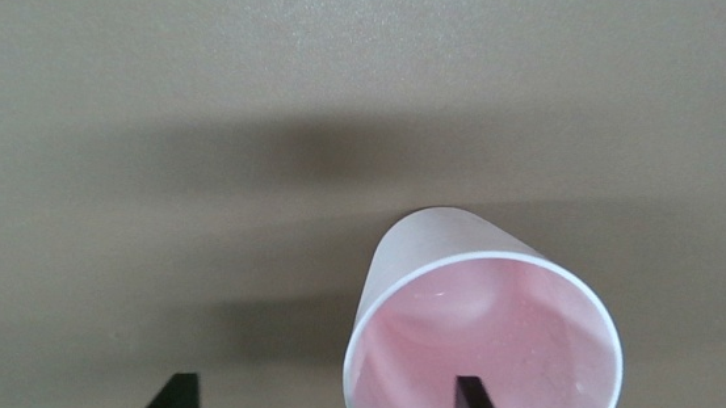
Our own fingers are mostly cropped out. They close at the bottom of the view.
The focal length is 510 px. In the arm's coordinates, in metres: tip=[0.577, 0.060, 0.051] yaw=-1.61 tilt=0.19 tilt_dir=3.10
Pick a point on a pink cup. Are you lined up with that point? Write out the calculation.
Pink cup: pixel (458, 299)
Spot straight below the gripper: (335, 310)
Offset right in the picture ≈ 0.053 m
Offset up in the picture ≈ 0.005 m
Picture right, in the arm's axes = (cos(yaw), sin(yaw)) = (cos(-1.61), sin(-1.61)) = (-0.039, -0.999)
Picture up, in the arm's axes = (-sin(yaw), cos(yaw)) = (0.999, -0.039)
Move = offset right × picture right + offset up × picture up = 0.053 × (-0.039, -0.999) + 0.005 × (0.999, -0.039) = (0.003, -0.053) m
Goal = tip + move = (0.577, 0.060) + (0.003, -0.053) = (0.580, 0.007) m
Length of the move = √(0.003² + (-0.053)²) = 0.053 m
Lined up (within 0.02 m)? 0.053 ≥ 0.02, so no
